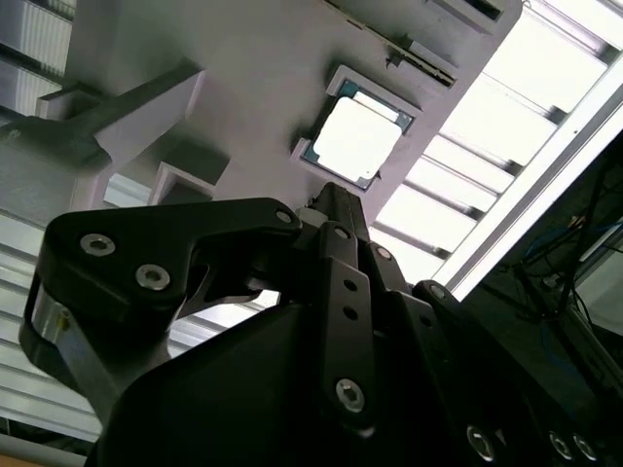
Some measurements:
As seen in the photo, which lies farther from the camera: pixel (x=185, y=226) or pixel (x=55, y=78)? pixel (x=55, y=78)
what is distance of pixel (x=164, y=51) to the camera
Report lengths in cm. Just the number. 22.2
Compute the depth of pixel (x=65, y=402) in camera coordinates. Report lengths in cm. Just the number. 41.5
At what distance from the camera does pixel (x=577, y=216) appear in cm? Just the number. 117.9
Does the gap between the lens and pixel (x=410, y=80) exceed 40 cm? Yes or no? no
